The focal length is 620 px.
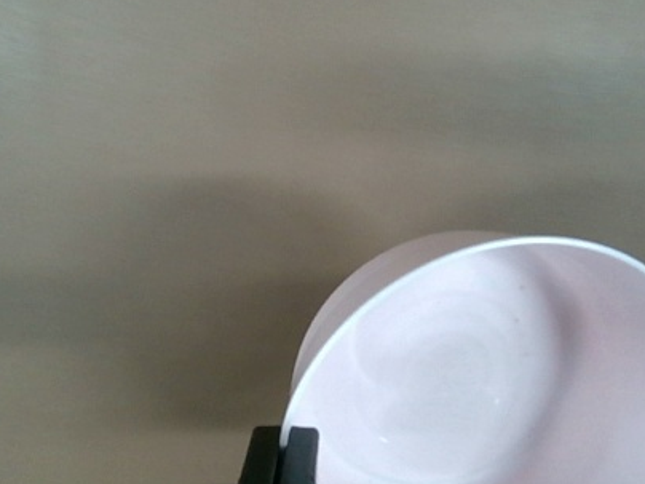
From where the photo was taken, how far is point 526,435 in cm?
20.7

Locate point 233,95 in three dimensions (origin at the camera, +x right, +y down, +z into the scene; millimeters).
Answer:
(-36, -60, 255)

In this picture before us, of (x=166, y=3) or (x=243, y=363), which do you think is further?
(x=243, y=363)

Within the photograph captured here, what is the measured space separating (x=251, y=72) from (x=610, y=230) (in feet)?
0.589

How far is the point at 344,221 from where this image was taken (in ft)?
0.900

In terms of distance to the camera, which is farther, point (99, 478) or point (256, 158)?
point (99, 478)

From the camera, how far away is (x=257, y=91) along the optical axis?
0.256 meters

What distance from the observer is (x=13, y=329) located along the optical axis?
27.1 centimetres

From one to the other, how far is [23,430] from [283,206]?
160mm

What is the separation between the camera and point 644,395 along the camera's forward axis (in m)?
0.181

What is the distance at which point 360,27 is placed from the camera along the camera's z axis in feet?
0.832

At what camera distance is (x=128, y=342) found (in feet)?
0.912

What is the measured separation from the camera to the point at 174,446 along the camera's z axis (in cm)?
29.4

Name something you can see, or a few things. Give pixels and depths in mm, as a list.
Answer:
- brown bench (126, 106): 252 mm

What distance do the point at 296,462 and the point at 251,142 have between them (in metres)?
0.154

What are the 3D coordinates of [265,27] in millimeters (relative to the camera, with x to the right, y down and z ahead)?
(-23, -86, 250)

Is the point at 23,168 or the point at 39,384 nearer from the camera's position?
the point at 23,168

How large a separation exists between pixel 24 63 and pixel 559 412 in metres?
0.237
